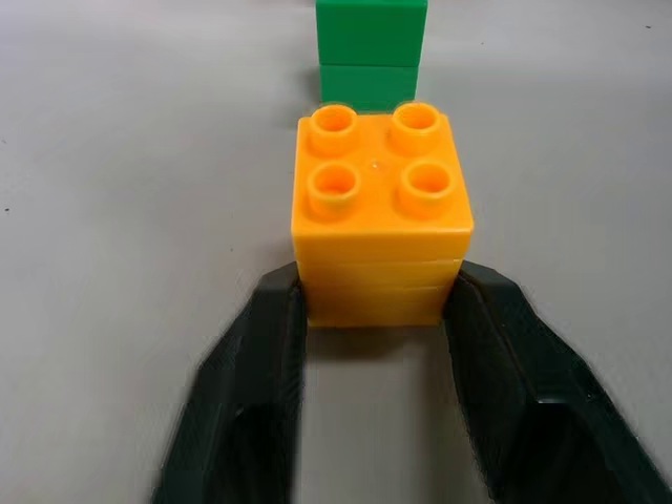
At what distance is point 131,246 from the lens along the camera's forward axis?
0.117 m

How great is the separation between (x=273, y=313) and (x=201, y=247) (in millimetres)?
49

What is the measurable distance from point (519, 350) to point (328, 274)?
0.038 m

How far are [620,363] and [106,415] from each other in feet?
0.377

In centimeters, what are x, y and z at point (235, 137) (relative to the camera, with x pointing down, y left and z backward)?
(-3.9, 3.4, -14.1)

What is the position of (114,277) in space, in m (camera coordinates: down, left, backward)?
(0.007, 0.059, -0.111)

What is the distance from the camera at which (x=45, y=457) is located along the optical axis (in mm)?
86

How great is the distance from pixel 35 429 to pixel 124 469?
0.078ft

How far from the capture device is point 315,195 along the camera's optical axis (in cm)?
7.5

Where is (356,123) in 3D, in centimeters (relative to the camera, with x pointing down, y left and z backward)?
(-2.7, -0.4, -8.5)

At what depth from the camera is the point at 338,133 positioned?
0.273ft

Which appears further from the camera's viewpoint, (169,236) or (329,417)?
(169,236)

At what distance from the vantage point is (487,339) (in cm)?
7.3

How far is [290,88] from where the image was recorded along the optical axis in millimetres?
155

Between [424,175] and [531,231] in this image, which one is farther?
[531,231]

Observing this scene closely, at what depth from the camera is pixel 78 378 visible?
0.096 meters

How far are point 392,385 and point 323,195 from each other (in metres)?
0.045

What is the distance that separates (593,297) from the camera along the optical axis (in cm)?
10.1

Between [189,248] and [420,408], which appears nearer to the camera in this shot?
[420,408]

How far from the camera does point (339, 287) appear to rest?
0.293 ft

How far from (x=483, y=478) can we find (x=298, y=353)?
1.69 inches
